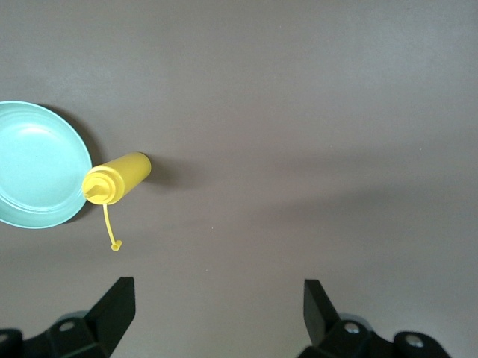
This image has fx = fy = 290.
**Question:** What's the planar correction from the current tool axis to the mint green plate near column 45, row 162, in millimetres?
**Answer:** Left: 297 mm / up: 54 mm

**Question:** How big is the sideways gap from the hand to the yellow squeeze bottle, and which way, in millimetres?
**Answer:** Left: 134 mm

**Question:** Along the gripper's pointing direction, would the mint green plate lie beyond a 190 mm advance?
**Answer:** Yes

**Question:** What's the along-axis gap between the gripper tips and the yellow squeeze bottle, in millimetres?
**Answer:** Approx. 165 mm

